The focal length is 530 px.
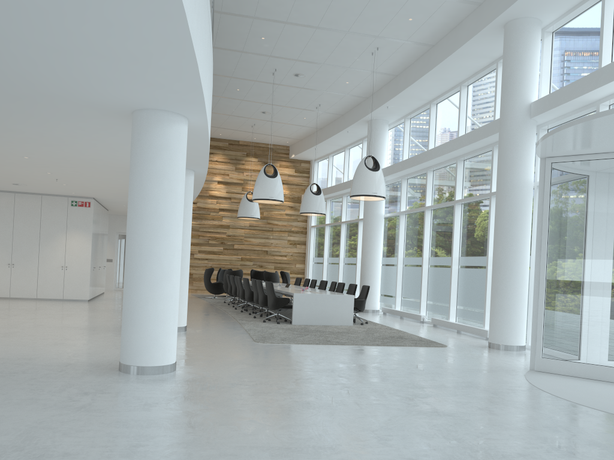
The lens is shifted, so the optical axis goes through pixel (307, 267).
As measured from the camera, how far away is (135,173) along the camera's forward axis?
624cm

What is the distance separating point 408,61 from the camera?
13.5m

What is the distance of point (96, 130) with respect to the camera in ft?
24.3

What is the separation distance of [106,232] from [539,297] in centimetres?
1590

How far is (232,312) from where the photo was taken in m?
14.5

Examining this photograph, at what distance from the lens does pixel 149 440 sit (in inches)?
156

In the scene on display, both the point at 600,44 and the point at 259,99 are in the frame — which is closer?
the point at 600,44

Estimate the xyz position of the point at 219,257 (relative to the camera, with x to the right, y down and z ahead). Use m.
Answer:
(-3.78, -0.39, 22.91)

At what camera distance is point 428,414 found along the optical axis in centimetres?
510

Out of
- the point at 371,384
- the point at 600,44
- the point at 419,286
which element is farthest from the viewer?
the point at 419,286

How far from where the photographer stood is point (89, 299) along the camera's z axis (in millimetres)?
15978

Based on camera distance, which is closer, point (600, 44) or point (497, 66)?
point (600, 44)

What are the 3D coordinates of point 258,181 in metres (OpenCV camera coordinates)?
(-1.30, -2.31, 14.36)

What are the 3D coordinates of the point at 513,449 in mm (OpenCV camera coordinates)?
(1624, 1438, 4182)

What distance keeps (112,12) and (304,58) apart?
1056cm

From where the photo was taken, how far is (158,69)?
4.90 m

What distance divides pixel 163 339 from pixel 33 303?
9908 millimetres

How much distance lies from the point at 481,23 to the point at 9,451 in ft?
34.7

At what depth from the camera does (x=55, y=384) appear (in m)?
5.52

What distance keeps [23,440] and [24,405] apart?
1006 mm

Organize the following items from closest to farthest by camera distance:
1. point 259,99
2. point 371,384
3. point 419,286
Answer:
point 371,384
point 419,286
point 259,99

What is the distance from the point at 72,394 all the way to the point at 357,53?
10.9 meters

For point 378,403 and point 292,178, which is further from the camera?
point 292,178
